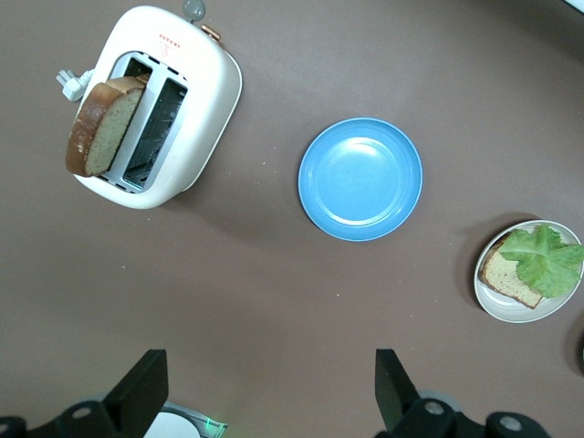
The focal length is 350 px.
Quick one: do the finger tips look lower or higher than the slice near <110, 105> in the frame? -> Lower.
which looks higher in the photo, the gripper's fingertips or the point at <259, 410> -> The gripper's fingertips.
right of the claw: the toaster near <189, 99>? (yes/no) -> No.
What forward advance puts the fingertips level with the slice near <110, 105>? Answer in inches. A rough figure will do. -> 7
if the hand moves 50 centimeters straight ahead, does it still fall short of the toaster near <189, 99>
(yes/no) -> No.
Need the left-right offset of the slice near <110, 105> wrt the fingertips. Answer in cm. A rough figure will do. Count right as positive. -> -16
